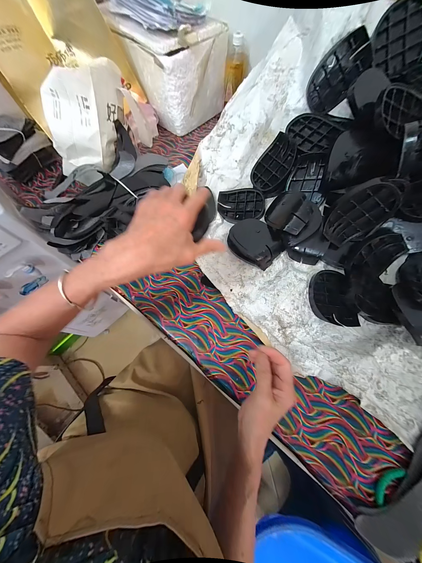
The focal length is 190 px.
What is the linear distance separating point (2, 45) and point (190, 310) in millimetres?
768

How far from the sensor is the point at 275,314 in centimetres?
39.3

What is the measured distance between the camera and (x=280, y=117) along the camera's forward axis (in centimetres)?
50.0

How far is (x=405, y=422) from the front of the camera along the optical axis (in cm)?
33.8

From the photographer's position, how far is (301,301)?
1.349 feet

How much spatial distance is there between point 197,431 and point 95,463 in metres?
0.238

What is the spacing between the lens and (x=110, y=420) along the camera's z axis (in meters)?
0.345

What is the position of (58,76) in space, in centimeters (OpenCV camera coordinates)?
(-30.5, -41.0, 37.3)

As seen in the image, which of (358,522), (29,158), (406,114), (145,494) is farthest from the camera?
(29,158)

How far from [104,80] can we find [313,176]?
506 mm

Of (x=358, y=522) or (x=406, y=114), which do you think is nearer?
(x=358, y=522)

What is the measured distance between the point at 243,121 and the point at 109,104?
1.074 ft

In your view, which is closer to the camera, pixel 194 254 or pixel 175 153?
pixel 194 254

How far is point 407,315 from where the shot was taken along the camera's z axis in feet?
1.156

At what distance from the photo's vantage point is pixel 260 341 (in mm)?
377

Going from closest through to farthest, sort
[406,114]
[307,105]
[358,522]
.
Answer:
[358,522]
[406,114]
[307,105]

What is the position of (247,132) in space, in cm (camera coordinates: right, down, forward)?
(9.6, -39.5, 49.5)

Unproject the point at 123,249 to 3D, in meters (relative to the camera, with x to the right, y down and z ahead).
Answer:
(-0.102, -0.037, 0.216)

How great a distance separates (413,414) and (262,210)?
497mm

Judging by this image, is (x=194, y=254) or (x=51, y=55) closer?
(x=194, y=254)

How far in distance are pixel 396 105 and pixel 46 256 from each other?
3.027ft

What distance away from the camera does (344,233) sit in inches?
15.67

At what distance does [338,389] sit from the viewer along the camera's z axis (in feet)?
1.148
